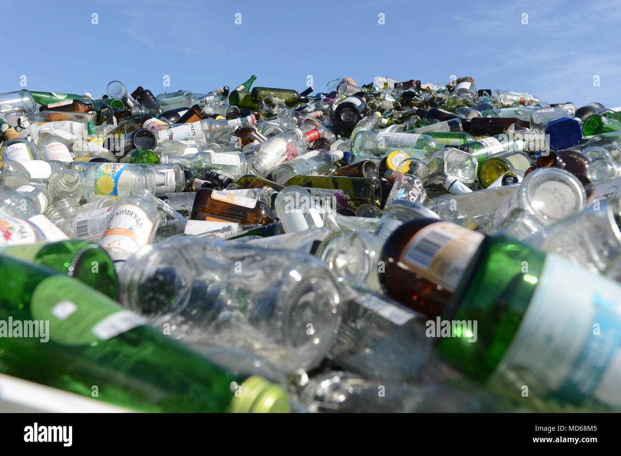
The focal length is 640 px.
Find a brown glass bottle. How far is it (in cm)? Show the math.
Position in the image: (426, 263)
Edge pixels: (395, 299), (460, 226)
Size in the image = sqrt((460 - 395)^2 + (299 - 226)^2) = 98 px
True size ≈ 6.3 cm
Depth = focal length * true size / size in the image = 640 * 6.3 / 98 = 41.1 cm
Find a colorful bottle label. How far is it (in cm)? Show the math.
Position in the image: (79, 312)
Edge pixels: (31, 298), (144, 323)
Size in the image = sqrt((144 - 31)^2 + (323 - 298)^2) = 116 px
True size ≈ 6.6 cm
Depth = focal length * true size / size in the image = 640 * 6.6 / 116 = 36.4 cm
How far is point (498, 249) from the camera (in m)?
0.37
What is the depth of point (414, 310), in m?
0.42
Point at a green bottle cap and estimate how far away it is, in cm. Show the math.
Position in the image: (260, 397)
Edge pixels: (233, 396), (288, 399)
Size in the image = sqrt((288 - 233)^2 + (399 - 396)^2) = 55 px
True size ≈ 2.8 cm
Depth = focal length * true size / size in the image = 640 * 2.8 / 55 = 32.6 cm
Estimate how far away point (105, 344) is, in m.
0.36
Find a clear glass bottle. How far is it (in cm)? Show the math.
Position in the image: (236, 299)
Edge pixels: (121, 271), (337, 321)
Size in the image = sqrt((337 - 121)^2 + (321 - 271)^2) = 222 px
True size ≈ 14.8 cm
Depth = focal length * true size / size in the image = 640 * 14.8 / 222 = 42.7 cm
